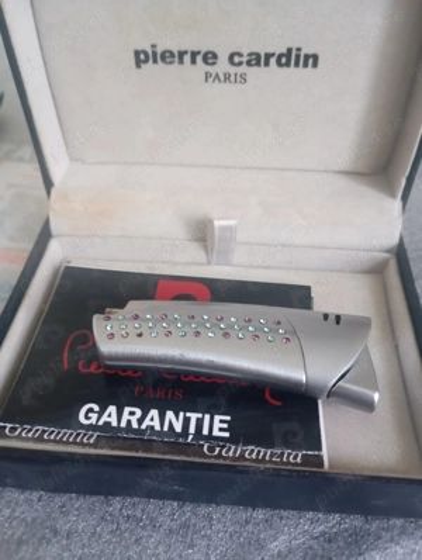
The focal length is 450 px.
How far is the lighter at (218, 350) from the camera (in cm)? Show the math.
Endpoints: (93, 317), (373, 365)
Real size: about 7.9 cm
Size in pixels = sqrt((373 - 93)^2 + (365 - 317)^2) = 284 px
Depth = focal length * real size / size in pixels = 450 * 7.9 / 284 = 12.5 cm
